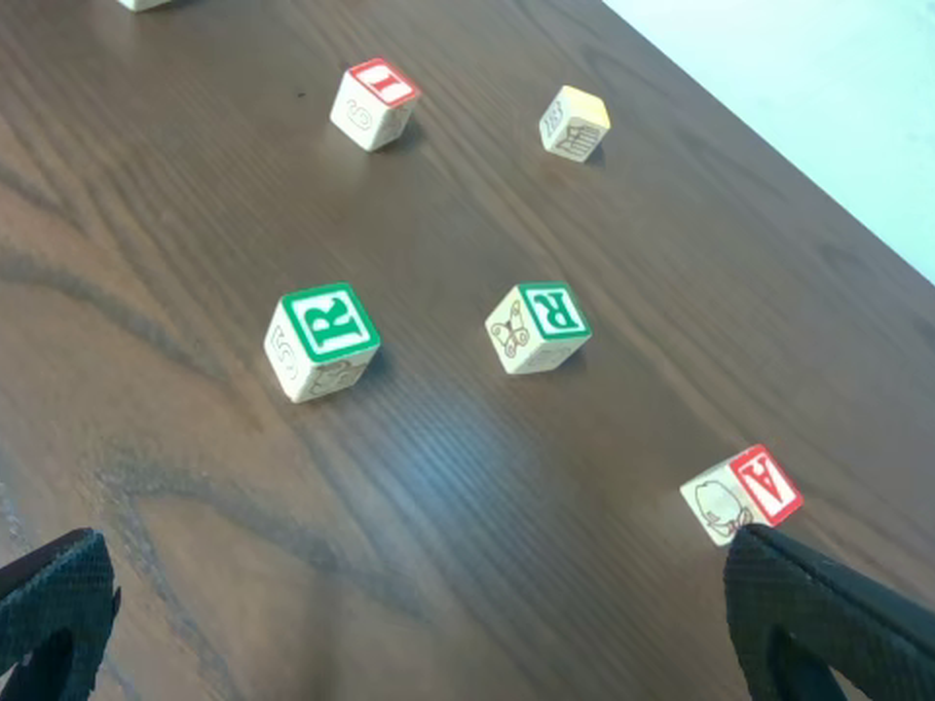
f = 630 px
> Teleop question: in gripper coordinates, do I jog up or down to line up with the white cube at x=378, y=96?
up
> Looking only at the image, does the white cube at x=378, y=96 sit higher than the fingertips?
yes
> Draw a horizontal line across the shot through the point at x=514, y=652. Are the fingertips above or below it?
above
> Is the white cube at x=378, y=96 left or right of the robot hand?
left
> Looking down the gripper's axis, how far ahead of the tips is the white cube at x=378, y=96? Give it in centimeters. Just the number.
26.2
